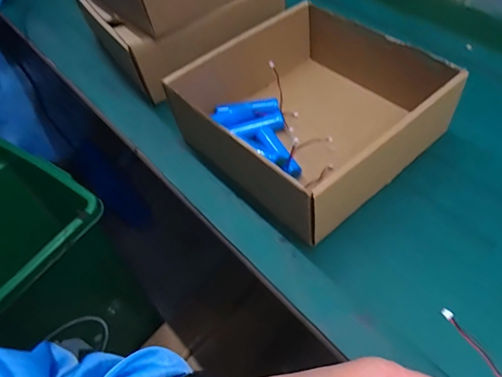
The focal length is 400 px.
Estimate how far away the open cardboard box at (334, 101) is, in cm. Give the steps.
Opposite edges: (254, 205), (423, 51)
Physical size ≈ 22.3 cm
Size in pixels = √((423 - 254)² + (205 - 51)²) = 229 px
Depth = focal length × physical size / size in pixels = 400 × 22.3 / 229 = 39.0 cm
